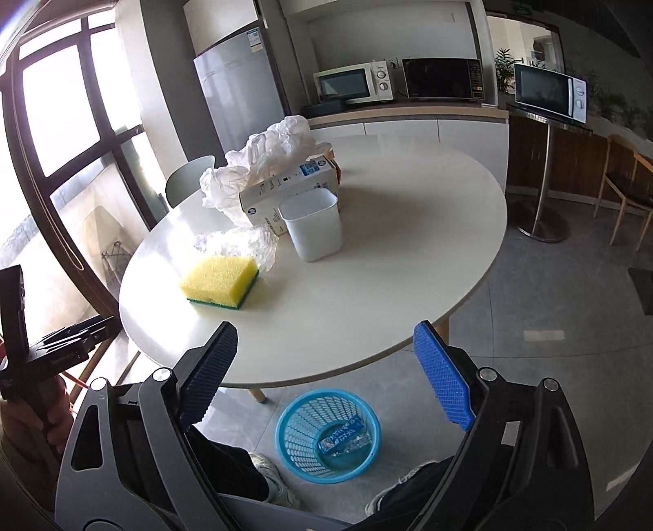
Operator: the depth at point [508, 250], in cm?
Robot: 114.0 cm.
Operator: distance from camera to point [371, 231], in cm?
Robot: 30.2 cm.
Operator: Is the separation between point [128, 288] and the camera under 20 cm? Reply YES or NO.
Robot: NO.
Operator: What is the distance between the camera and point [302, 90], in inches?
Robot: 51.8 in.
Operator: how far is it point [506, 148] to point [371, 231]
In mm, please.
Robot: 1197 mm.
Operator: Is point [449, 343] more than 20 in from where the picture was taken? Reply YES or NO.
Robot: YES.
